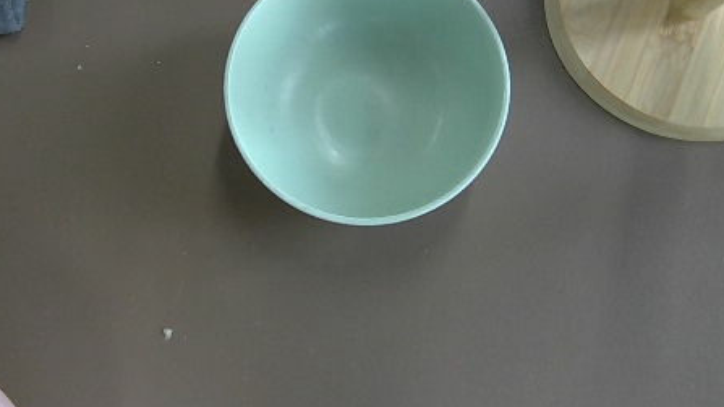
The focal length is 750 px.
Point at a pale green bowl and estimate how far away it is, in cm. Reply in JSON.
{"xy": [366, 72], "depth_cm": 40.3}
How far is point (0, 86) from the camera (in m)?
0.433
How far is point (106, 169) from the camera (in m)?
0.414
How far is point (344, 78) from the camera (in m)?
0.404
